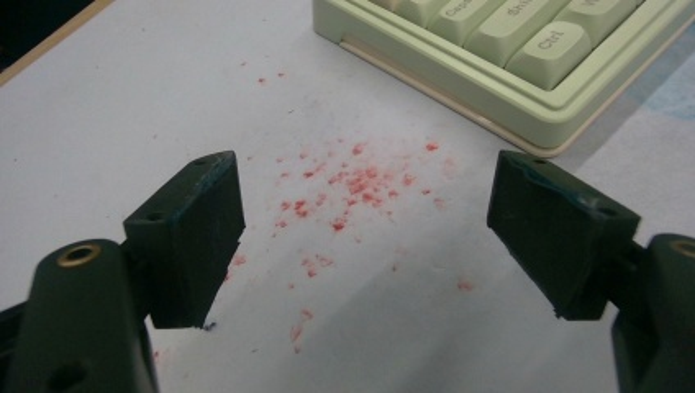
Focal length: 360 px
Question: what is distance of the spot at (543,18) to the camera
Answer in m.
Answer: The spot at (543,18) sits about 0.13 metres away.

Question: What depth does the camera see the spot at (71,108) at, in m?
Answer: Close to 0.25 metres.

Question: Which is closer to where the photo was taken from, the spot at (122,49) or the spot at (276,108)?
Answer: The spot at (276,108) is closest.

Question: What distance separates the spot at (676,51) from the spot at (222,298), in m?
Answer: Roughly 0.20 metres.

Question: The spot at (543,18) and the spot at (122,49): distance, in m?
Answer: Roughly 0.29 metres in a straight line.

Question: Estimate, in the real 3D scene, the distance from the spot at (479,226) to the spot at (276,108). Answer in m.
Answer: It's about 0.12 metres.

